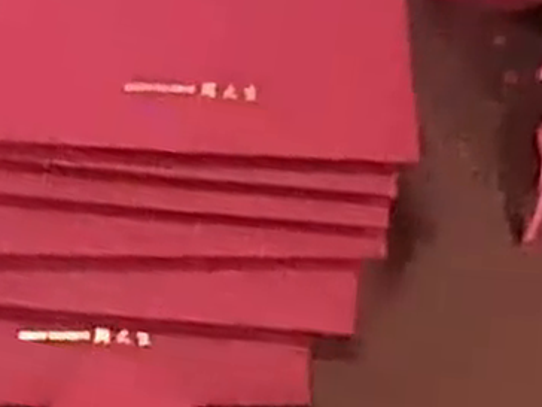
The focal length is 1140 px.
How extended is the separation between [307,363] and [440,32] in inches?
5.29

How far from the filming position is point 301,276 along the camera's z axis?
36.8cm

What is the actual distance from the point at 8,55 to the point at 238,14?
77 mm

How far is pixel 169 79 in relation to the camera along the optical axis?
362 millimetres

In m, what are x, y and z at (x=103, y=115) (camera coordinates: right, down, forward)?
(-0.053, -0.028, 0.354)

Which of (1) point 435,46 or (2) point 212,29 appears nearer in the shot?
(2) point 212,29

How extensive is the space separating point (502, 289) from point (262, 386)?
9.8 cm

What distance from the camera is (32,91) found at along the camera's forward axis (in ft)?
1.165

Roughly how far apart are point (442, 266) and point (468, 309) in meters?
0.017

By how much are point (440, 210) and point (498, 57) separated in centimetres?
6.1

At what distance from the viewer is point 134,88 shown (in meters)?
0.359

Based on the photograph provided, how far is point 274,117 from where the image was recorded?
36.1cm

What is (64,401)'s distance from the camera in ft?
1.152

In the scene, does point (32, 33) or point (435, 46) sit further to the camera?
point (435, 46)

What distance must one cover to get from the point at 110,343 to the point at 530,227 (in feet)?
0.489

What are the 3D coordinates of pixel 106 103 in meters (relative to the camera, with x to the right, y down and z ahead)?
(-0.052, -0.031, 0.356)

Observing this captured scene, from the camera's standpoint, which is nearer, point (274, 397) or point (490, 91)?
point (274, 397)

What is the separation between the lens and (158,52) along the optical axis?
14.41 inches

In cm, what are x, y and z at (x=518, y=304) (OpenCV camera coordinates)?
(8.6, 3.5, 41.2)

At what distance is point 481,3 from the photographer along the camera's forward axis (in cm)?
42.1
